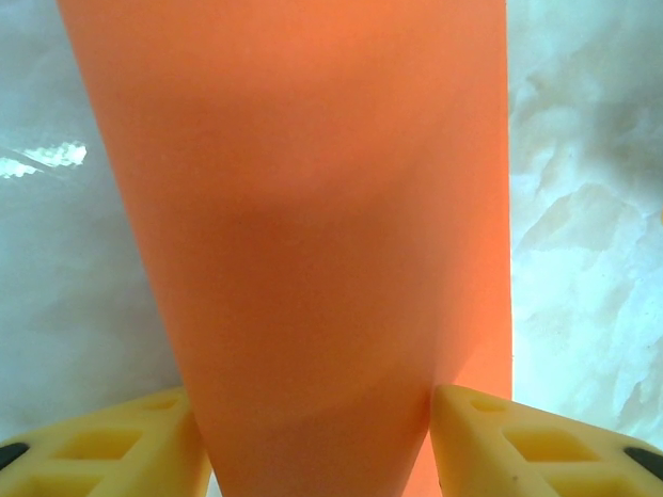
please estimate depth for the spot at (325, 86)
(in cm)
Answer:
6.8 cm
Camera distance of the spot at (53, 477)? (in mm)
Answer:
57 mm
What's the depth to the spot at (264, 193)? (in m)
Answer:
0.068 m
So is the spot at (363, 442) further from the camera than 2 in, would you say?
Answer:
yes
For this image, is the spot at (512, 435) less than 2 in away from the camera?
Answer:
no
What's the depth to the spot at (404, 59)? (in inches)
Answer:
2.9 in
